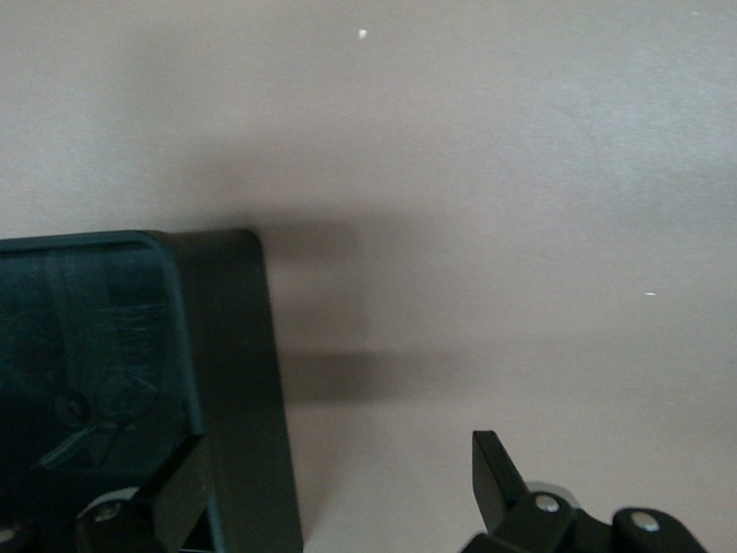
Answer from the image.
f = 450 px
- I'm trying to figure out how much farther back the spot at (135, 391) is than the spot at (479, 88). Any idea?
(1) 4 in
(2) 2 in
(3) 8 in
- 2
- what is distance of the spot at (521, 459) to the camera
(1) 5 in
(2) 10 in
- 2
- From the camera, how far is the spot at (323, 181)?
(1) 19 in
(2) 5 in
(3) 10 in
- 3
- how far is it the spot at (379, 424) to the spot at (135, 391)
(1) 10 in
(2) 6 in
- 2
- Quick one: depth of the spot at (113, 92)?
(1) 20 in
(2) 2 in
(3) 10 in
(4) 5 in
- 3
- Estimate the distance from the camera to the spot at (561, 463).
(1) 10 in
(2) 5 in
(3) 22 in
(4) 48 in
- 1
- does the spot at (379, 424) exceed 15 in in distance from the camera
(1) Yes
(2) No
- 2
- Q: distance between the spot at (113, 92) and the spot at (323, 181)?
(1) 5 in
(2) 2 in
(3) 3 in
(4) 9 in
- 1
